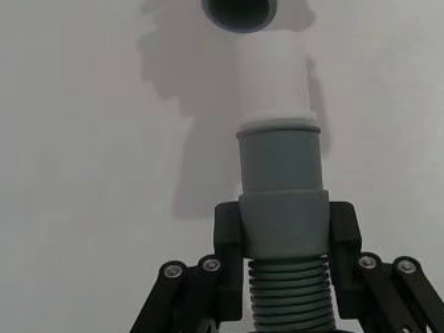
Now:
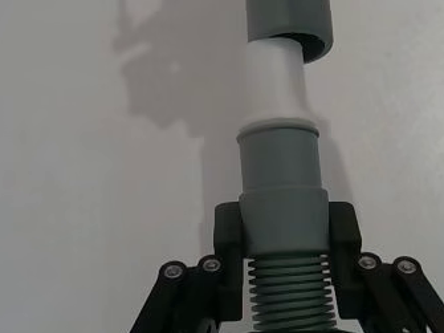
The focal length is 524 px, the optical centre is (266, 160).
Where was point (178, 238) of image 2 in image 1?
[177, 246]
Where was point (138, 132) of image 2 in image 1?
[144, 150]
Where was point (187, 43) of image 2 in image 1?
[191, 69]
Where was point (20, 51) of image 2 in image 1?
[42, 77]
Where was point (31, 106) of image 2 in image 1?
[50, 127]
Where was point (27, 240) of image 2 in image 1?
[42, 247]
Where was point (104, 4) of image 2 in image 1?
[117, 35]
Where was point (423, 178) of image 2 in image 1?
[402, 194]
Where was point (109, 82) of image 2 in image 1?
[120, 105]
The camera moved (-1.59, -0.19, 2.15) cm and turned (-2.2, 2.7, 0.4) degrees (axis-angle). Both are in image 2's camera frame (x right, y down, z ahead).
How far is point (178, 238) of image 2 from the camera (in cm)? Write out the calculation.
In image 1: (177, 246)
Lens distortion: small
Corrected for the turn = (177, 246) rotated by (2.2, -2.7, -0.4) degrees = (152, 227)
Disparity in x = 152 - 178 = -26 px
Pixels from centre = 152 - 266 = -114 px
Depth = (focal length × move right - pixels from centre × move ahead) / disparity = (524 × (-1.59) - (-114) × 2.15) / (-26) = (-833.16 - (-245.1)) / (-26) = -588.06 / (-26) = 22.6 cm
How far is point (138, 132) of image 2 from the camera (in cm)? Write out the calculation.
In image 1: (144, 150)
Lens distortion: small
Corrected for the turn = (144, 150) rotated by (2.2, -2.7, -0.4) degrees = (117, 131)
Disparity in x = 117 - 138 = -21 px
Pixels from centre = 117 - 266 = -149 px
Depth = (focal length × move right - pixels from centre × move ahead) / disparity = (524 × (-1.59) - (-149) × 2.15) / (-21) = (-833.16 - (-320.35)) / (-21) = -512.81 / (-21) = 24.4 cm
